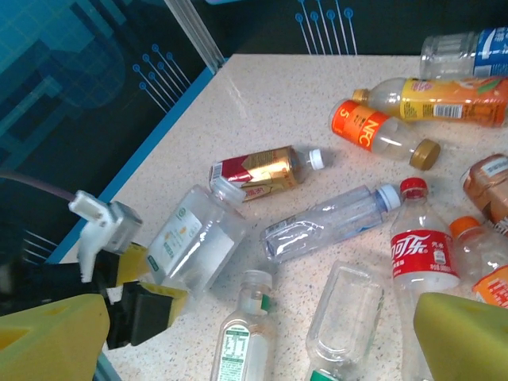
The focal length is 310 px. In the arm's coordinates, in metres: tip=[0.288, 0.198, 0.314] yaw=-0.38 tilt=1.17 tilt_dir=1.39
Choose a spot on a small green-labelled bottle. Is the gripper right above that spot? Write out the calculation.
Small green-labelled bottle: at (246, 340)
Where the gripper would land: below the picture
Gap right in the picture ≈ -0.125 m
Gap up in the picture ≈ 0.054 m
Picture right, in the arm's axes = (cos(yaw), sin(yaw)) = (cos(-0.38), sin(-0.38)) = (0.929, -0.371)
Picture up, in the arm's axes = (-sin(yaw), cos(yaw)) = (0.371, 0.929)
Move = gap right × picture right + gap up × picture up = -0.125 × (0.929, -0.371) + 0.054 × (0.371, 0.929) = (-0.096, 0.097) m
New position = tip + move = (0.288, 0.198) + (-0.096, 0.097) = (0.192, 0.295) m
Distance to move = √((-0.096)² + 0.097²) = 0.136 m
Lined up (within 0.02 m)? 0.136 ≥ 0.02, so no
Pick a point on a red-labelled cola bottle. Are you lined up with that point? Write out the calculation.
Red-labelled cola bottle: at (421, 255)
Where the gripper would land: below the picture
Gap right in the picture ≈ 0.070 m
Gap up in the picture ≈ 0.112 m
Picture right, in the arm's axes = (cos(yaw), sin(yaw)) = (cos(-0.38), sin(-0.38)) = (0.929, -0.371)
Picture up, in the arm's axes = (-sin(yaw), cos(yaw)) = (0.371, 0.929)
Move = gap right × picture right + gap up × picture up = 0.070 × (0.929, -0.371) + 0.112 × (0.371, 0.929) = (0.107, 0.078) m
New position = tip + move = (0.288, 0.198) + (0.107, 0.078) = (0.395, 0.276) m
Distance to move = √(0.107² + 0.078²) = 0.132 m
Lined up (within 0.02 m)? 0.132 ≥ 0.02, so no
